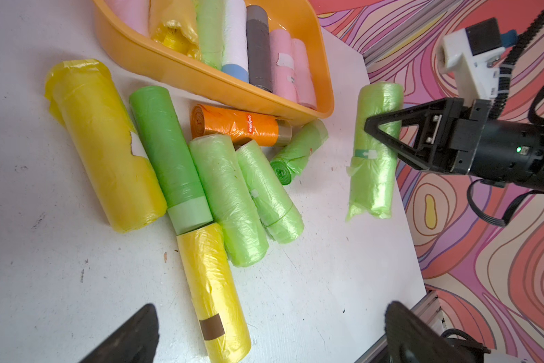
Nudge the long yellow roll at (88,108) a little rightward in the picture: are the pink roll at (282,64) and the long yellow roll at (88,108) then closer together or further apart?
A: further apart B: closer together
-> B
Rotating the image by a full turn, which half holds the long yellow roll at (88,108), right or left?
A: right B: left
-> B
If the camera focused exactly on the long yellow roll at (88,108), would the pink roll at (282,64) be blurred because it lies behind the focus or in front of the focus?
A: behind the focus B: in front of the focus
-> A
